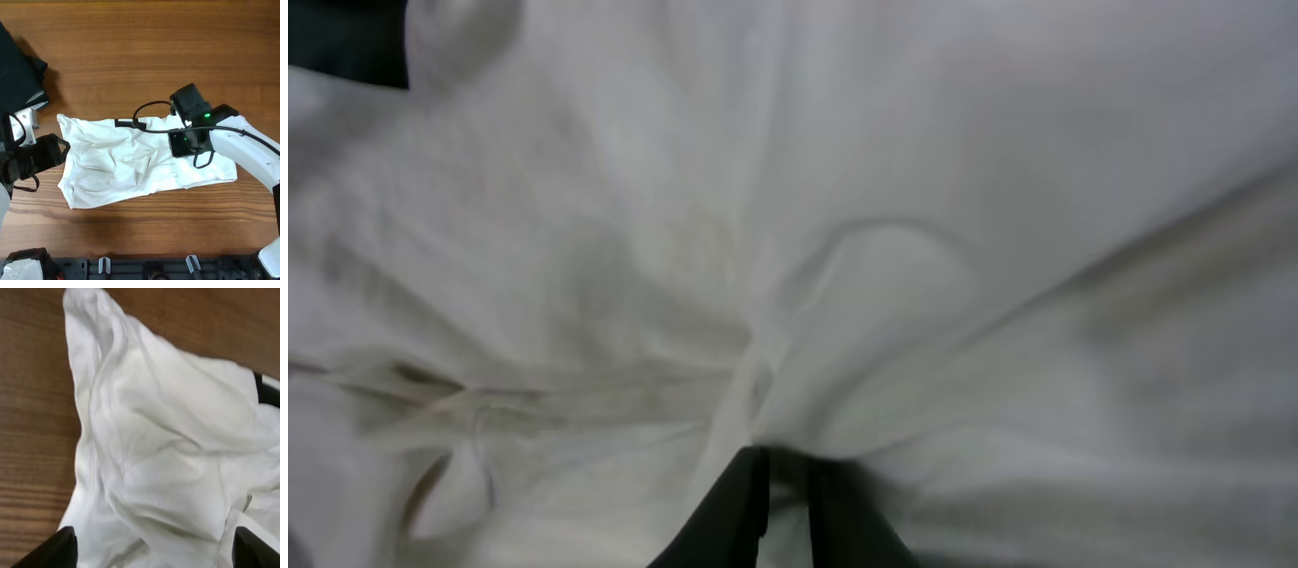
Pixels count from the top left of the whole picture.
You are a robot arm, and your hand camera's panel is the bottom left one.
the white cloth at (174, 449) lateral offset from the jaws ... 13 mm right
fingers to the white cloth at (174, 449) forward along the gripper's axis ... 119 mm
